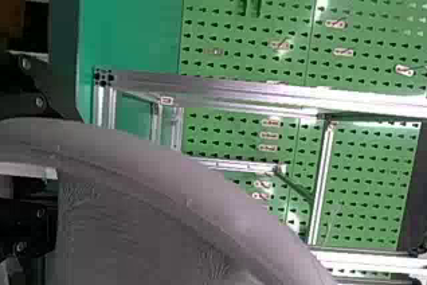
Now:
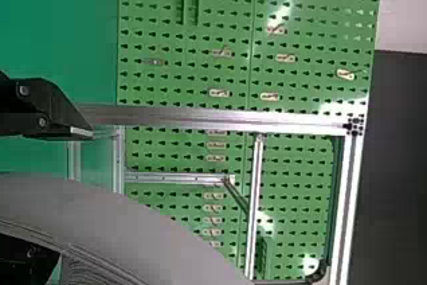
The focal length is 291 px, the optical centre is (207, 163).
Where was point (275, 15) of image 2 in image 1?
[336, 9]
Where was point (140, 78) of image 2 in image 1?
[200, 67]
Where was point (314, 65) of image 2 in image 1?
[373, 60]
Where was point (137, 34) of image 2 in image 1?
[200, 24]
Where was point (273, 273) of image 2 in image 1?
hidden
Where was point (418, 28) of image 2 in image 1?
out of view
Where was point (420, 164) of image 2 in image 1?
out of view
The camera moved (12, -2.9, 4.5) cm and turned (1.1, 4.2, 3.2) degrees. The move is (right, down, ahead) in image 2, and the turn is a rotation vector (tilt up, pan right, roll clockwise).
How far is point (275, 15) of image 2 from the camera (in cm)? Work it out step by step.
Match in image 1: (336, 9)
Lens distortion: small
Without the rotation = (336, 9) rotated by (-1.1, -4.2, -3.2) degrees = (302, 14)
Disparity in x = 302 - 275 = 27 px
Pixels from centre = 302 - 207 = 95 px
Depth = (focal length * move right - pixels from centre * move ahead) / disparity = (291 * 12 - 95 * 4.5) / 27 = (3492 - 427.5) / 27 = 3064.5 / 27 = 113.5 cm
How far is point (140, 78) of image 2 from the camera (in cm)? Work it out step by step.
Match in image 1: (200, 67)
Lens distortion: small
Without the rotation = (200, 67) rotated by (-1.1, -4.2, -3.2) degrees = (173, 74)
Disparity in x = 173 - 140 = 33 px
Pixels from centre = 173 - 207 = -34 px
Depth = (focal length * move right - pixels from centre * move ahead) / disparity = (291 * 12 - (-34) * 4.5) / 33 = (3492 - (-153)) / 33 = 3645 / 33 = 110.5 cm
